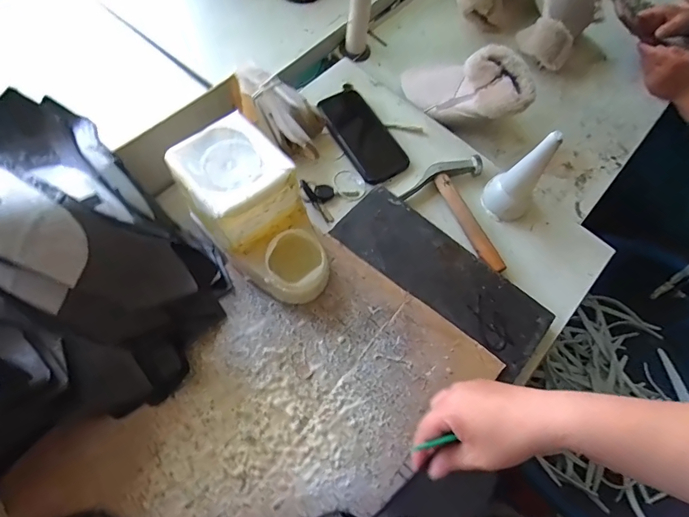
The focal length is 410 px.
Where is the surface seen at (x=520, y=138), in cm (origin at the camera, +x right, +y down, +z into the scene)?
(28.7, -19.5, 67.4)

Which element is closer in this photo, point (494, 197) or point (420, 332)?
point (420, 332)

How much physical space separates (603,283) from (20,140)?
95.9 cm

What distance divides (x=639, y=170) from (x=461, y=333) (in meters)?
0.571

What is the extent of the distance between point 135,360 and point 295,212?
0.804 ft

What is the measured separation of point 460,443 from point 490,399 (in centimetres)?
5.1

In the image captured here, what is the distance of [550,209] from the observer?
626mm

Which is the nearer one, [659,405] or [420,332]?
[659,405]

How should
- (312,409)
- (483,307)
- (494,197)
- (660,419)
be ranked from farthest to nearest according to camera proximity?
(494,197), (483,307), (312,409), (660,419)

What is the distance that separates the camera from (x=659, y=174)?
30.57 inches

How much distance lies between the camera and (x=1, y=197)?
338 millimetres

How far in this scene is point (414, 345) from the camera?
494mm

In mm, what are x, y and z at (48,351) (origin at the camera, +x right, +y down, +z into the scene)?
(-270, 85, 377)

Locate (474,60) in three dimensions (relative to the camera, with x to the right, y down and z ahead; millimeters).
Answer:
(186, -285, 593)

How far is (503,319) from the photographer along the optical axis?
517 mm

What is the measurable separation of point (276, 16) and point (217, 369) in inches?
27.24

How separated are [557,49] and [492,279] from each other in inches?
18.28

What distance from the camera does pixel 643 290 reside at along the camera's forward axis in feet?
2.612

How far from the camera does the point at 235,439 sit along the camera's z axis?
440 mm

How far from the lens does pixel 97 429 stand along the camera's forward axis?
43.3cm

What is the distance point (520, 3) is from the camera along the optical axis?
2.509 ft

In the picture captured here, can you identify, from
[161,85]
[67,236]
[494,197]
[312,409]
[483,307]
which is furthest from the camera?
[161,85]

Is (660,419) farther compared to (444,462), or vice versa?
(444,462)
